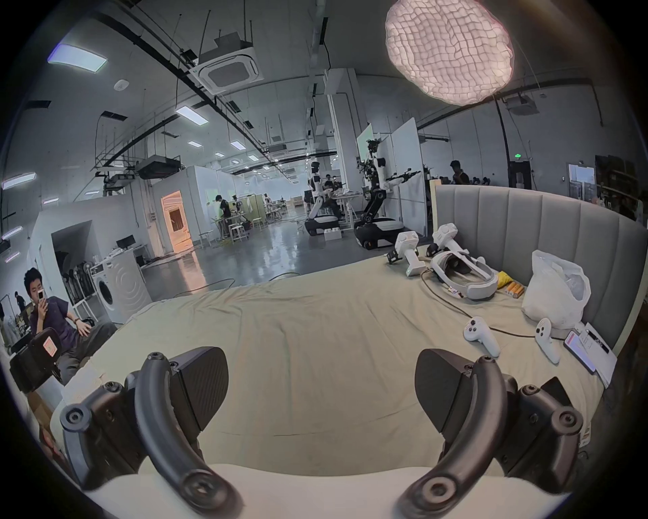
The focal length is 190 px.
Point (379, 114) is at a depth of 219.8 inches.
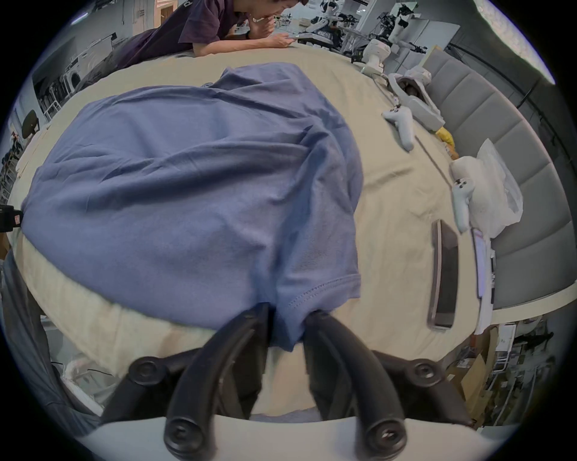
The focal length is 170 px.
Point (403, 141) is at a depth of 10.0 inches.
